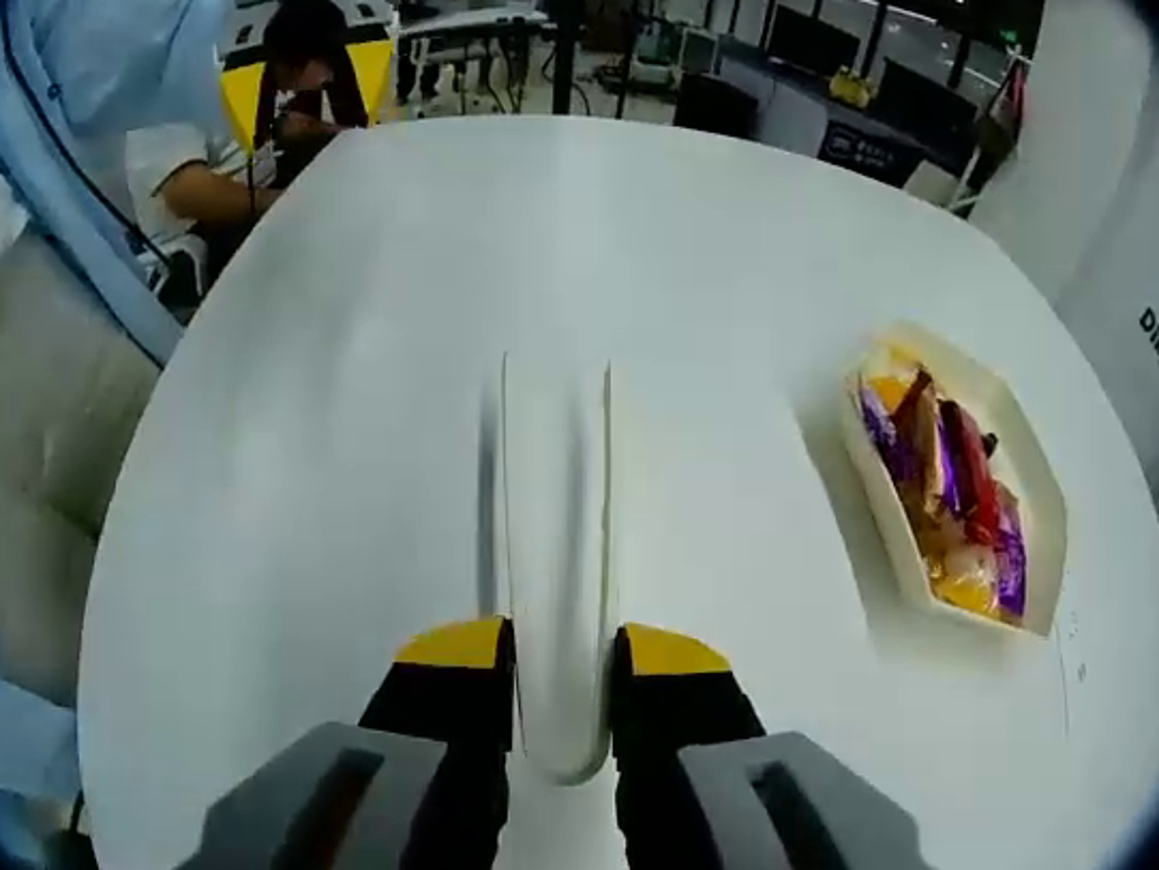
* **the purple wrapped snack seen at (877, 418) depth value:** 17 centimeters
